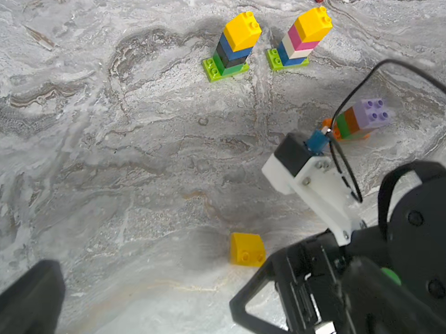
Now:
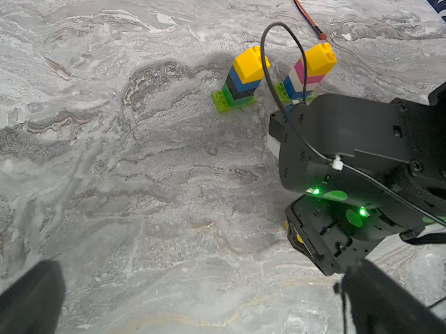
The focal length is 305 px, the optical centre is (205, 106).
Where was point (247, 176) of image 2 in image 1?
[238, 145]
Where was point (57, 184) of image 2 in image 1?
[45, 158]
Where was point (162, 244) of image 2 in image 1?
[153, 214]
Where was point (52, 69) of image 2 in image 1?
[34, 39]
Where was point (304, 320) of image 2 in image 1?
hidden
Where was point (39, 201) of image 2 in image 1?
[27, 176]
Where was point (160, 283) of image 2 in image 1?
[151, 252]
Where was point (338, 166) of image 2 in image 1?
moved
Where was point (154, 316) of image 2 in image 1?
[146, 283]
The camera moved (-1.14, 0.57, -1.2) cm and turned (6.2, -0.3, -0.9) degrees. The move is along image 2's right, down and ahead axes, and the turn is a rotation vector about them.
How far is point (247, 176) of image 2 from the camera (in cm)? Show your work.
Match in image 1: (238, 145)
Lens distortion: small, but non-square pixels can throw off triangulation
Depth ~ 41.0 cm
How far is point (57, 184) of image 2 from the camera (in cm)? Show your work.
Match in image 1: (45, 158)
Lens distortion: small, but non-square pixels can throw off triangulation
Depth ~ 35.5 cm
